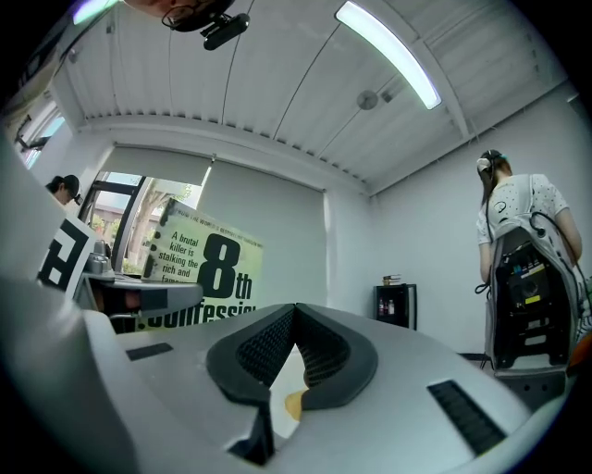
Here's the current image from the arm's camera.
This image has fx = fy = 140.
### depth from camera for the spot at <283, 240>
173.1 cm

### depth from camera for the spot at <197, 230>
16.5 cm

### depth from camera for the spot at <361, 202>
235.3 cm

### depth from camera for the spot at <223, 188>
157.5 cm

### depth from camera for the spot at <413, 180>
177.0 cm

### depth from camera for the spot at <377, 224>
232.4 cm

